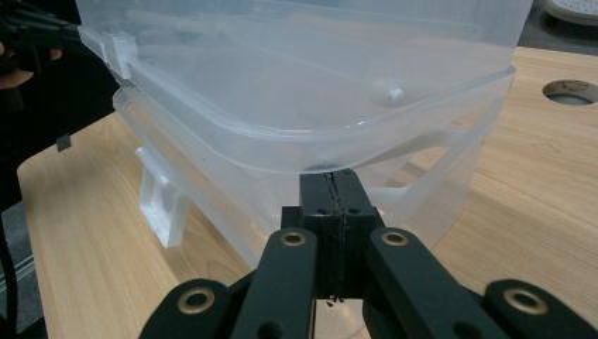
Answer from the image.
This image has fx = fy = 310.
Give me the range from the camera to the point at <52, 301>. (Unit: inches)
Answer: Its depth is about 10.7 inches.
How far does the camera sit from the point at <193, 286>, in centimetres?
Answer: Its depth is about 6.1 centimetres.
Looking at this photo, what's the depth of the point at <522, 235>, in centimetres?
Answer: Close to 22.6 centimetres.
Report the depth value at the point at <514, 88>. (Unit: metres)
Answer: Approximately 0.350 metres.
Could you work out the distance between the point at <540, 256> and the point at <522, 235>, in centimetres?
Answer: It comes to 1.8 centimetres.
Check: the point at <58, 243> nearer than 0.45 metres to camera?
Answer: yes
